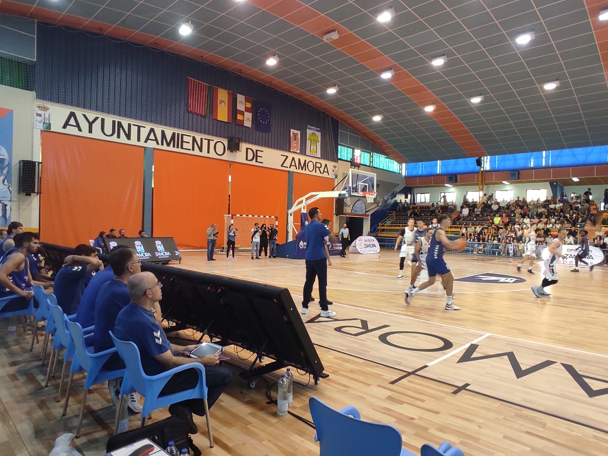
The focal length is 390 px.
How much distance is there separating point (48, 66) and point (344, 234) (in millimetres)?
14362

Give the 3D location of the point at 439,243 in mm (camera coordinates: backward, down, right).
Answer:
(-7373, 292, 2593)

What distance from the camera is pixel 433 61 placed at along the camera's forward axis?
49.6ft

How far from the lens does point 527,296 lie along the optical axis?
365 inches

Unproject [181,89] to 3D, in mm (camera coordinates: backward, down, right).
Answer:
(-17238, -6105, -5383)

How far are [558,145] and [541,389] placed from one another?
24.9 metres

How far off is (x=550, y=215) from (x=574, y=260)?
867 cm

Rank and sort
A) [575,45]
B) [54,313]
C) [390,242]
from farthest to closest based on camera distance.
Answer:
[390,242] > [575,45] > [54,313]

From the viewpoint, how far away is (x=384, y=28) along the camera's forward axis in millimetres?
13283

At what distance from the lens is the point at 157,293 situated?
2.73m

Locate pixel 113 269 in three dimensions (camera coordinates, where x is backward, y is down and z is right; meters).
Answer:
(-3.13, 0.33, -1.52)

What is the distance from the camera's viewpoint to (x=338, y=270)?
13.1 metres

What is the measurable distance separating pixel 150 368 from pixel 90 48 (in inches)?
617

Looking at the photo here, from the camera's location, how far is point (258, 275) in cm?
1143

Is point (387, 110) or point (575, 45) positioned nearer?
point (575, 45)

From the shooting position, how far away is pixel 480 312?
286 inches

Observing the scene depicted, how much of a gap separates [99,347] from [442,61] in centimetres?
1574

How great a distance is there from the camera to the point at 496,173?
27.5m

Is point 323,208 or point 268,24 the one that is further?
point 323,208

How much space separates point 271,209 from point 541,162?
18359mm

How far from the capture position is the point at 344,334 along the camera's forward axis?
18.3ft

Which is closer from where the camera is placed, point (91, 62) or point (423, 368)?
point (423, 368)

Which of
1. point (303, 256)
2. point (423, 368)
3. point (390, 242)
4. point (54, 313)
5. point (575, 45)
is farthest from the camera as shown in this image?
point (390, 242)
